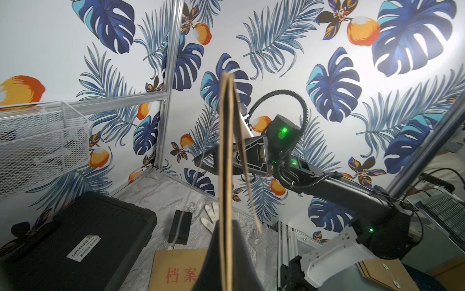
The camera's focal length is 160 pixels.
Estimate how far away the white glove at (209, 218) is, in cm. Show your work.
Physical span ~ 12.6 cm
Endpoints: (206, 228), (215, 202)
Apparent span = sqrt((215 - 206)**2 + (228 - 202)**2) = 28 px
Distance = focal length * physical span / apparent span = 160 * 12.6 / 28 = 72.0 cm
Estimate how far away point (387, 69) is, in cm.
52.9
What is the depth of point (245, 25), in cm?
62.9
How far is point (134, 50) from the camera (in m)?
0.578
